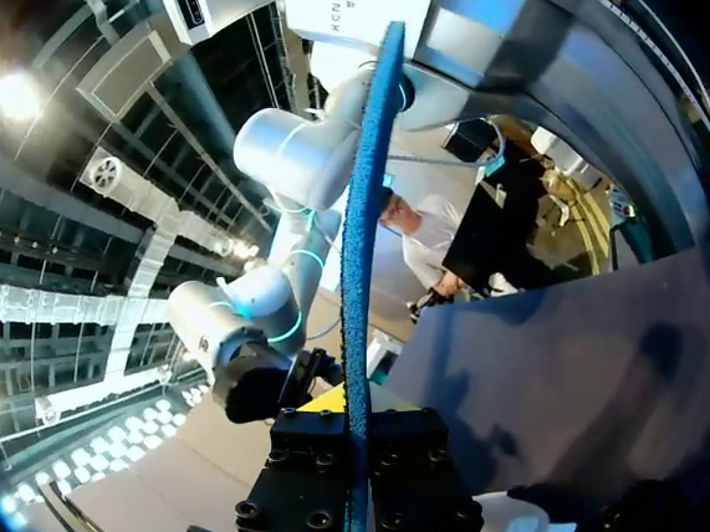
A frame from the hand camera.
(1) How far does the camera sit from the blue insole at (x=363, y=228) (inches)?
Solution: 2.6 in
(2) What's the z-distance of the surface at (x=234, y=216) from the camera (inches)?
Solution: 237.5 in
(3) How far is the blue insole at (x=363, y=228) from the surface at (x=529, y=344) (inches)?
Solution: 15.9 in
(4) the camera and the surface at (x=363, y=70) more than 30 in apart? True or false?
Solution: false
